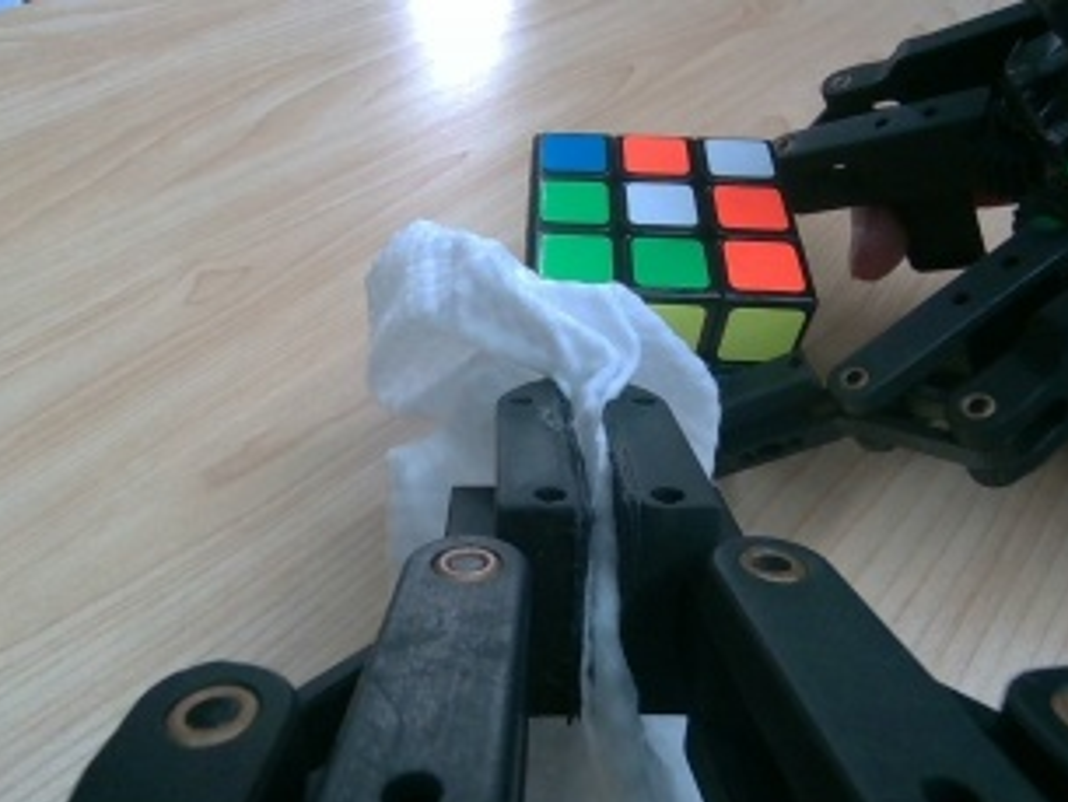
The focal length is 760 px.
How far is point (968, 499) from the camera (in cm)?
19.5
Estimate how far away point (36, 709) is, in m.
0.15
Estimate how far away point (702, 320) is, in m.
0.15
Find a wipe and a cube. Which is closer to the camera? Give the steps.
Wipe: pixel (481, 327), depth ≈ 10.7 cm
Cube: pixel (660, 218), depth ≈ 15.3 cm
Depths: 10.7 < 15.3
Closer: wipe
